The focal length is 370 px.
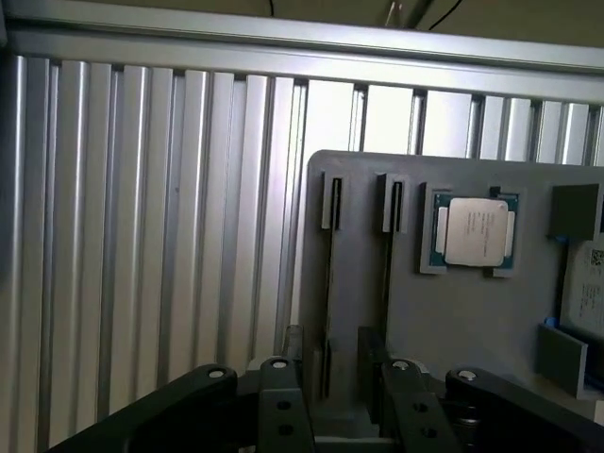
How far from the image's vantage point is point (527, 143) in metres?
0.251

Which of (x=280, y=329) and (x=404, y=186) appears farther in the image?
(x=280, y=329)

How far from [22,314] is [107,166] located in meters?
0.116

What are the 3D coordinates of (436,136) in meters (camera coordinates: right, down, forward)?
(0.091, -0.063, 0.248)

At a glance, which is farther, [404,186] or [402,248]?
[402,248]

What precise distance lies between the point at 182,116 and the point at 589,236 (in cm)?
26.0

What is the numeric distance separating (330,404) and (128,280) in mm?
159

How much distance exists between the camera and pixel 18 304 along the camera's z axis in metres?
0.249

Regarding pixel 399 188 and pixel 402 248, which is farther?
pixel 402 248

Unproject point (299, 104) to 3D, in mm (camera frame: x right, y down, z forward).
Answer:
(-1, -85, 249)

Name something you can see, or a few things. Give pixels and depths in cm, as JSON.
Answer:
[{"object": "processor", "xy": [472, 230], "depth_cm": 23.0}, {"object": "gray tray", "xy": [453, 320], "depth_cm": 24.7}]

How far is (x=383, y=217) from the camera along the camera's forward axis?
221 mm

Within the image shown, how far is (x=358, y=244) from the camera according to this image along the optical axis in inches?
9.58

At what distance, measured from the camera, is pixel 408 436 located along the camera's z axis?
73 millimetres

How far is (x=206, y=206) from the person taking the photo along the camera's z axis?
0.249 meters

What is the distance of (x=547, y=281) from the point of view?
0.810ft

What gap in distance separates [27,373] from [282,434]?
0.259m

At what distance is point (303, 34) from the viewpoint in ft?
0.792
